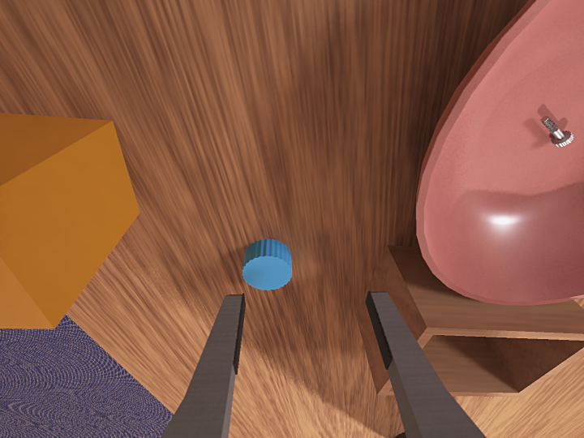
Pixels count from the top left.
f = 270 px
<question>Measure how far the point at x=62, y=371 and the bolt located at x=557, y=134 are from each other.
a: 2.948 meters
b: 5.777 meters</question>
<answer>a</answer>
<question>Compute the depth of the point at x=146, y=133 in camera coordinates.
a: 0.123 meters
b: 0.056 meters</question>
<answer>a</answer>
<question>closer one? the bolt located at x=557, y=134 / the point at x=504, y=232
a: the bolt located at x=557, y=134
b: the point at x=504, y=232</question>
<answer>a</answer>
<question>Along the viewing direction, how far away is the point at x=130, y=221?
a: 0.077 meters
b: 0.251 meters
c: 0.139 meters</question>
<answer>c</answer>
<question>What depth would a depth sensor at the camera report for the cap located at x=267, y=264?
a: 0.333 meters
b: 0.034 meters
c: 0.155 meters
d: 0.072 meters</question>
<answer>c</answer>
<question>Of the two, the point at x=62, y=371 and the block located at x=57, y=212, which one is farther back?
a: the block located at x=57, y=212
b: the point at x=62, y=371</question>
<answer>b</answer>
